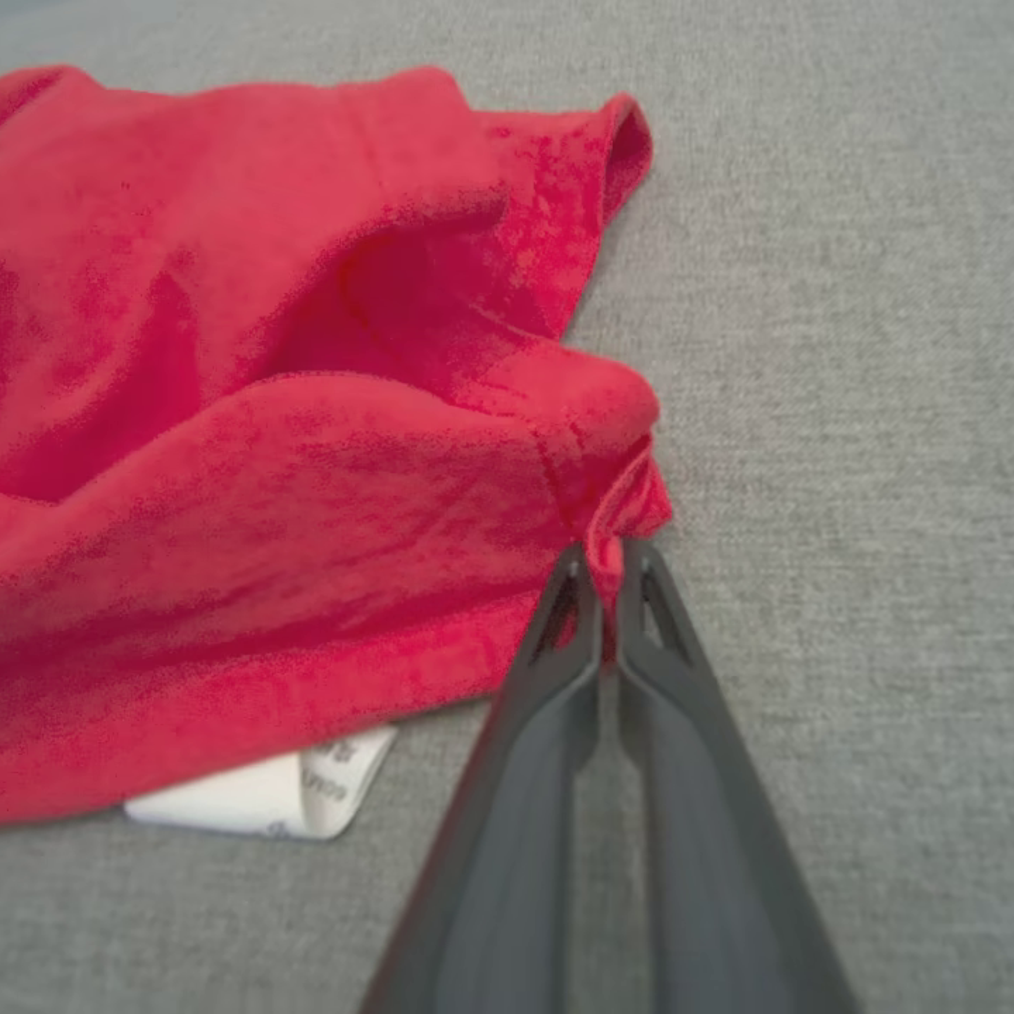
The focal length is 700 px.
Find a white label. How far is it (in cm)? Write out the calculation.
Location: (272, 795)
Opposite edges: (258, 763), (279, 836)
Apparent size = √((279 − 258)² + (836 − 763)²) = 76 px
Actual size ≈ 1.0 cm
Depth = focal length × actual size / apparent size = 700 × 1.0 / 76 = 9.2 cm
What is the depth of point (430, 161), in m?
0.099
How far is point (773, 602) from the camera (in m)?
0.100
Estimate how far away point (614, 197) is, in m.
0.146
